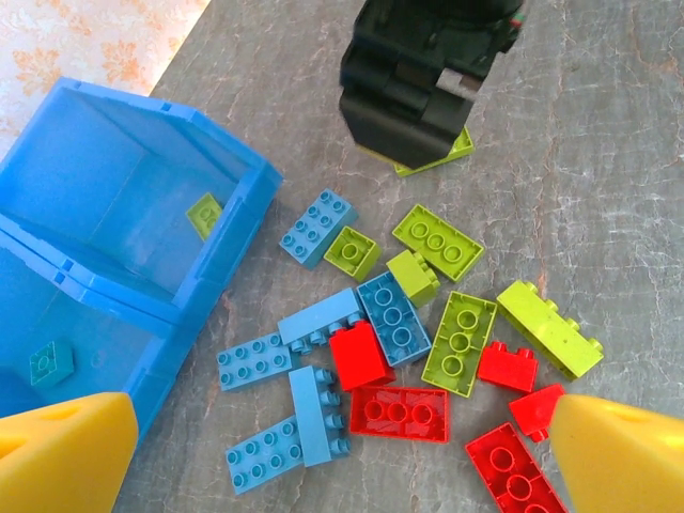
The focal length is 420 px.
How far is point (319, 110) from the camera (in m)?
0.42
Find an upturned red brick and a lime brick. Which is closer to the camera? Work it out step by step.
Upturned red brick: at (399, 413), depth ≈ 27.7 cm
Lime brick: at (205, 214), depth ≈ 41.1 cm
Comparison: 27.7 < 41.1
Closer: upturned red brick
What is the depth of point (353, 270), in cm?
32.9
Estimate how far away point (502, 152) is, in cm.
33.5
